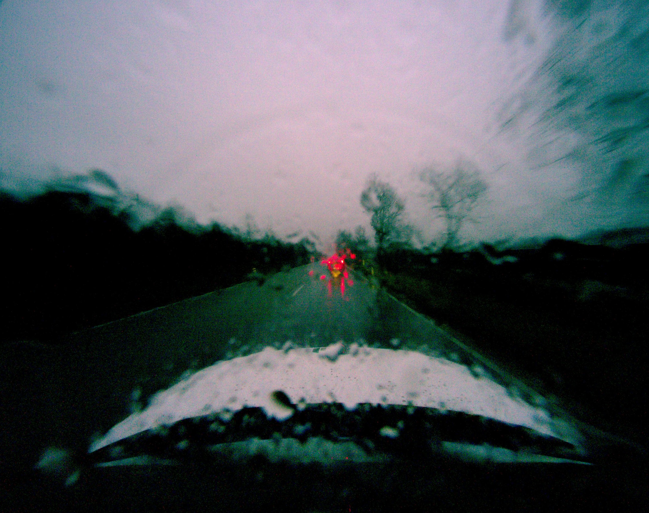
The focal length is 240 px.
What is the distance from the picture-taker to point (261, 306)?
7622mm

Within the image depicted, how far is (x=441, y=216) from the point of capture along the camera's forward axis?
15184mm

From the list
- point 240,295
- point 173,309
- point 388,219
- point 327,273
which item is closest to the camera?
point 173,309

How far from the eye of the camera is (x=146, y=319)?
6.34 metres

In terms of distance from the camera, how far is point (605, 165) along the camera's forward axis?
4.85 meters

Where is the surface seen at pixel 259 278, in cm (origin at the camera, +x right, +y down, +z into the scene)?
(-511, 173, 1773)

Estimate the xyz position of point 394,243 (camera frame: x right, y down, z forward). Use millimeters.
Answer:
(7503, -1271, 27753)

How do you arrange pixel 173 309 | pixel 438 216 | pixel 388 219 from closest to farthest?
pixel 173 309, pixel 438 216, pixel 388 219

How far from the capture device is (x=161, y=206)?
2042 cm

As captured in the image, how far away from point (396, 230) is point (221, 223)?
18.6m

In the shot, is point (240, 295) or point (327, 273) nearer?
point (240, 295)

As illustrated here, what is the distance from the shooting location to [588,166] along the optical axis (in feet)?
19.1

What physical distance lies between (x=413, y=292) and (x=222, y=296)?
25.8ft

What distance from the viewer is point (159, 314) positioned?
6712mm

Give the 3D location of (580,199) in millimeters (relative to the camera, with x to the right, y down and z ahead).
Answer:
(5343, -1166, 5170)

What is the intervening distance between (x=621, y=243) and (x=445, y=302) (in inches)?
148

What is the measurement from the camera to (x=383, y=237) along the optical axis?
27.4m

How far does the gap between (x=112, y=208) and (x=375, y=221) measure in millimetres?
22938

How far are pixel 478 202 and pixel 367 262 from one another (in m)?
8.23

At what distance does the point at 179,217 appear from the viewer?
19754mm

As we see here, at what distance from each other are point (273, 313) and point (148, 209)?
14.0 meters

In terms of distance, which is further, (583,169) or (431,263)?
(431,263)

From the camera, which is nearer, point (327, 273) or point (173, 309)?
point (173, 309)
